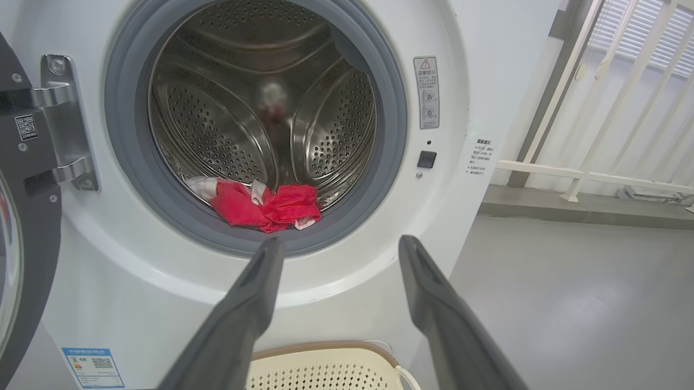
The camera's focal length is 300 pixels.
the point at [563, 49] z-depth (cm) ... 132.9
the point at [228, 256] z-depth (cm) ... 40.5
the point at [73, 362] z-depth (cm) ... 41.4
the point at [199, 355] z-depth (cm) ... 5.8
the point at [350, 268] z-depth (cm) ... 45.1
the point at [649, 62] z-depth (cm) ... 136.0
